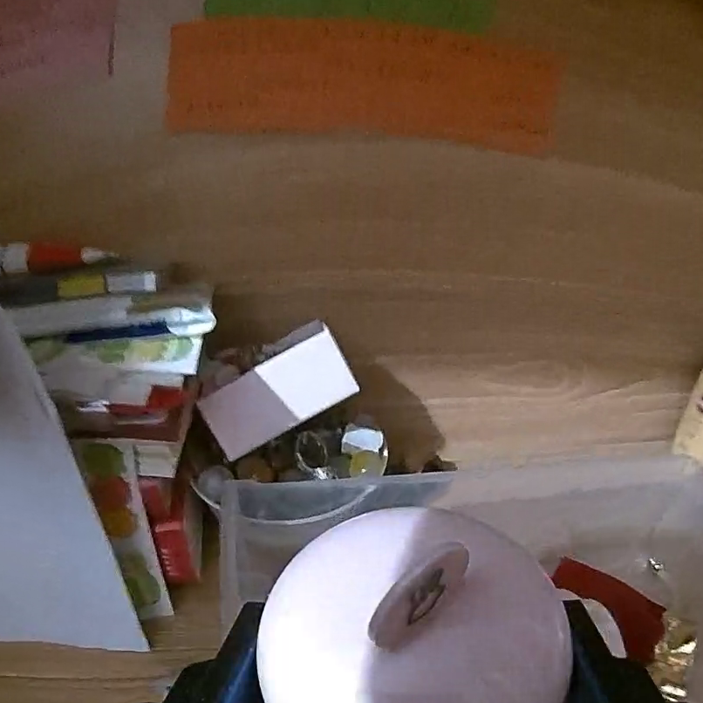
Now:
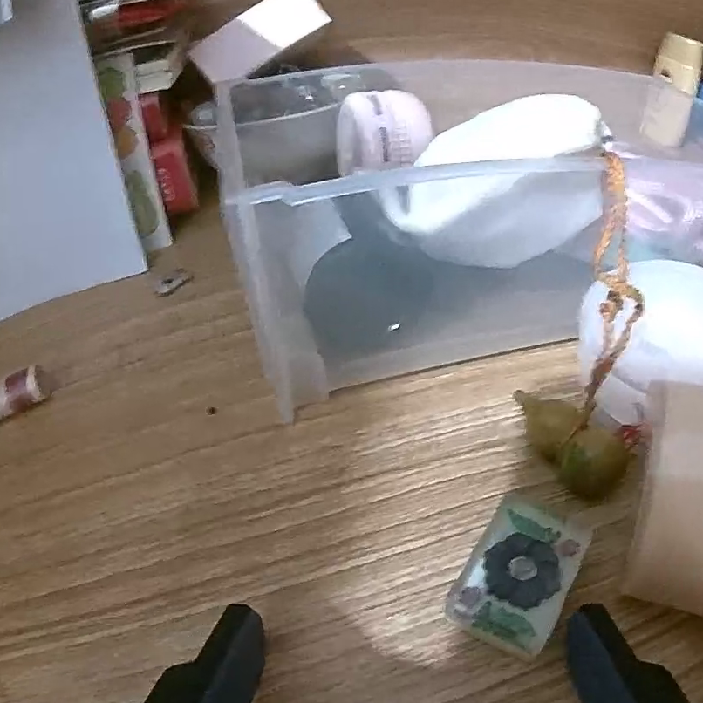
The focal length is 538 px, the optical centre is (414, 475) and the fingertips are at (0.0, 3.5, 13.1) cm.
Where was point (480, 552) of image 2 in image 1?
out of view
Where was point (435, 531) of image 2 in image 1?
out of view
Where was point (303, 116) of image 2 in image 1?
[315, 520]
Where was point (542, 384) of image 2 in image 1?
out of view
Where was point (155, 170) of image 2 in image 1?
[157, 549]
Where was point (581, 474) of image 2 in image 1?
out of view
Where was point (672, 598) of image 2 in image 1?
out of view
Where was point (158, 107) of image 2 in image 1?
[160, 490]
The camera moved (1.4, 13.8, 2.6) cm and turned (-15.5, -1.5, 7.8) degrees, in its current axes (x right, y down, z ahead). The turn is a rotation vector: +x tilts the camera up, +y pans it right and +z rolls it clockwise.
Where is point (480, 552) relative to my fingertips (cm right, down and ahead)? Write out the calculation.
In image 1: out of view, so can't triangulate
Depth ~ 12.7 cm
Right of the camera = (x - centre x) * depth / focal length = (480 - 414) * 12.7 / 538 = 1.6 cm
Down from the camera = (y - centre y) * depth / focal length = (552 - 475) * 12.7 / 538 = 1.8 cm
From the fingertips = (right, down, depth) - fingertips = (1.6, 1.8, 12.7) - (0.0, 3.5, 13.1) = (1.6, -1.7, -0.4) cm
Is that point where the fingertips would close? maybe
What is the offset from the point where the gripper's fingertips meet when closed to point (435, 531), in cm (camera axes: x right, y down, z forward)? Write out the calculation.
In image 1: out of view, so can't triangulate
Depth ~ 14.5 cm
Right of the camera = (x - centre x) * depth / focal length = (435 - 414) * 14.5 / 538 = 0.6 cm
Down from the camera = (y - centre y) * depth / focal length = (531 - 475) * 14.5 / 538 = 1.5 cm
From the fingertips = (right, down, depth) - fingertips = (0.6, 1.5, 14.5) - (0.0, 3.5, 13.1) = (0.6, -2.0, 1.4) cm
Is that point where the fingertips would close? no
